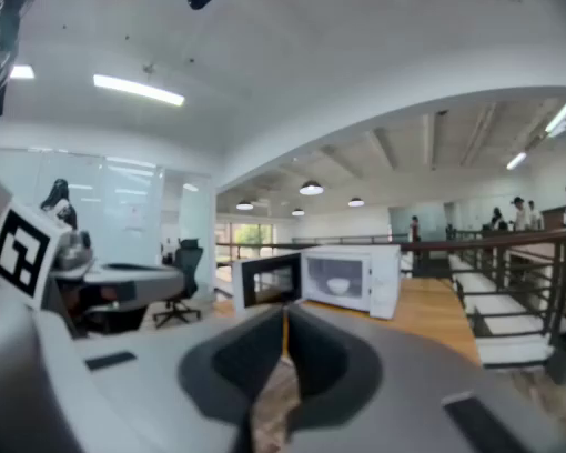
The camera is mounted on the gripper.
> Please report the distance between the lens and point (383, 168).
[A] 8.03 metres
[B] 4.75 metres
[B] 4.75 metres
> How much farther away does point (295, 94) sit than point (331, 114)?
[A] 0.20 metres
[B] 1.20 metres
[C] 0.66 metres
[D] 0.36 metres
[D] 0.36 metres
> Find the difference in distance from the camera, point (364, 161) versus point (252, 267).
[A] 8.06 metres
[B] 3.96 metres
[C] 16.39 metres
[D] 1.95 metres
[B] 3.96 metres
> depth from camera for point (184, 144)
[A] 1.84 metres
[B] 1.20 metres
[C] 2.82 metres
[C] 2.82 metres
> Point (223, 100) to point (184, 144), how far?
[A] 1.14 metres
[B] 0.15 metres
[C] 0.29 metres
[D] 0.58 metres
[A] 1.14 metres
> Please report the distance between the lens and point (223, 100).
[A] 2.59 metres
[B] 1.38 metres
[A] 2.59 metres
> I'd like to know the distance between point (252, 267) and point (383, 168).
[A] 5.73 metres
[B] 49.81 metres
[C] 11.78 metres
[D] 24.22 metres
[A] 5.73 metres
